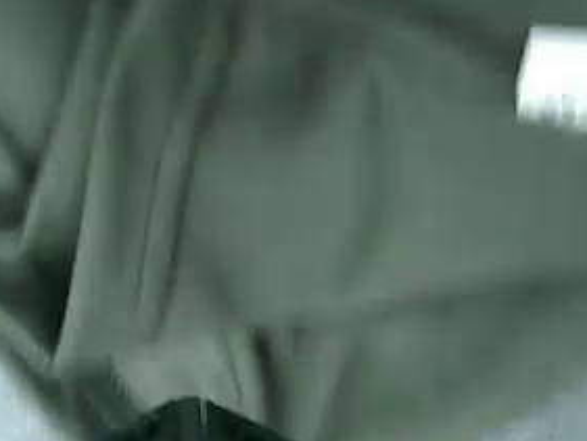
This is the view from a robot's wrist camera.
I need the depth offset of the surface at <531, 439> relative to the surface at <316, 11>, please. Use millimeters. 48
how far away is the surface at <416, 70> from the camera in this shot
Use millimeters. 164
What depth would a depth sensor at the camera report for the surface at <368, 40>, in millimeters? 164
